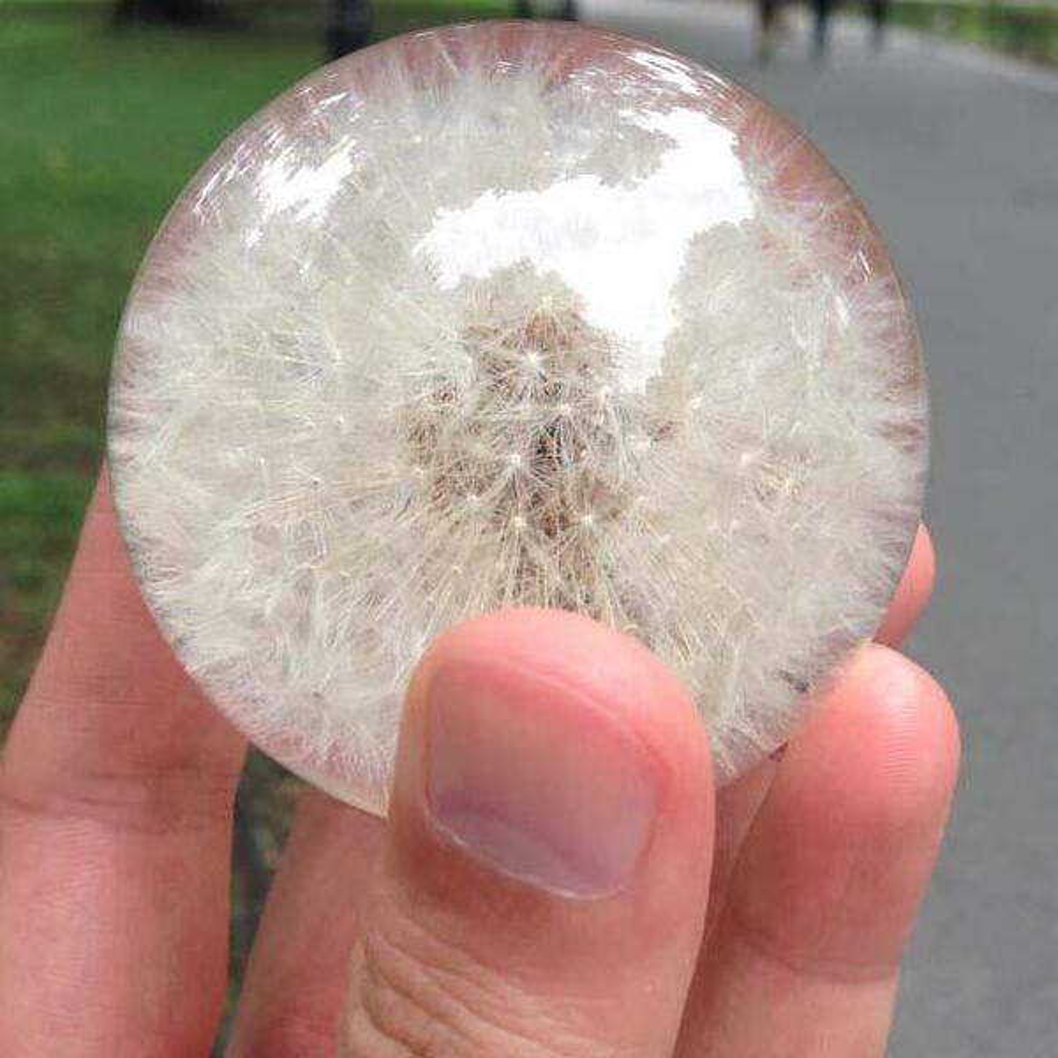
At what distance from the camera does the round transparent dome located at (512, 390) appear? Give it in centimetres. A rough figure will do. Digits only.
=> 18
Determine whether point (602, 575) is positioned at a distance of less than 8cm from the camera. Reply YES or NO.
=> NO
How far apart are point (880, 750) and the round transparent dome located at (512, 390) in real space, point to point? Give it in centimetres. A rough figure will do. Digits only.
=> 6
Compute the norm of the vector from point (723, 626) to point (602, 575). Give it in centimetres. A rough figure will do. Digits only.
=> 1
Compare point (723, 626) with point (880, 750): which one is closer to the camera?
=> point (723, 626)
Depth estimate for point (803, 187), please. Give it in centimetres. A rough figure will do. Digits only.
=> 20
